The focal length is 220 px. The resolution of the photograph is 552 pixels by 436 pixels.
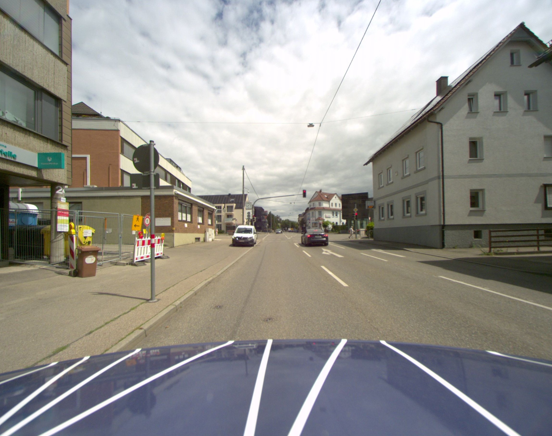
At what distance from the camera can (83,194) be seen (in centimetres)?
1635

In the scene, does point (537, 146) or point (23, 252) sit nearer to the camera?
point (23, 252)

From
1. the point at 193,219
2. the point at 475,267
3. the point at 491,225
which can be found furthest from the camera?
the point at 193,219

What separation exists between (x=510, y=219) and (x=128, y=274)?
20251mm

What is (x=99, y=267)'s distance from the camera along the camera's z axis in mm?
7354

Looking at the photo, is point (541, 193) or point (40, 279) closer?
point (40, 279)

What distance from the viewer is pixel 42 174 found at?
23.1 feet

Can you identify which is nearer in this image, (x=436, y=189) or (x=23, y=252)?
(x=23, y=252)

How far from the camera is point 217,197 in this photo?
71.6 m

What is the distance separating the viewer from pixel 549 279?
256 inches

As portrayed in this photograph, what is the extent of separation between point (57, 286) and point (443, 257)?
15.2 m

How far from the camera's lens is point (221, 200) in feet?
230

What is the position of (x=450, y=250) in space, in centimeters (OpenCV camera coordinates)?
(1031, 195, 1313)

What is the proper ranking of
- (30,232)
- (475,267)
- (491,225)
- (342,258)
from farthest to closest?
(491,225) > (342,258) > (475,267) > (30,232)

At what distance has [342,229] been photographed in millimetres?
60540

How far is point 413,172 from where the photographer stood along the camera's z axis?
16.3 m

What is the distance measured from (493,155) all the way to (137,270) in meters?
20.0

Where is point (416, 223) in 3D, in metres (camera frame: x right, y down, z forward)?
(10.01, 0.47, 15.91)

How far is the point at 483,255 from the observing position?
1067 cm

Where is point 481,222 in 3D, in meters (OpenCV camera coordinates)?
(12.27, 0.31, 13.47)

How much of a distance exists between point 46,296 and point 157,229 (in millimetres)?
11753

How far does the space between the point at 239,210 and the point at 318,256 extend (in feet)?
183

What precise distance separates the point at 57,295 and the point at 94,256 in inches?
62.7
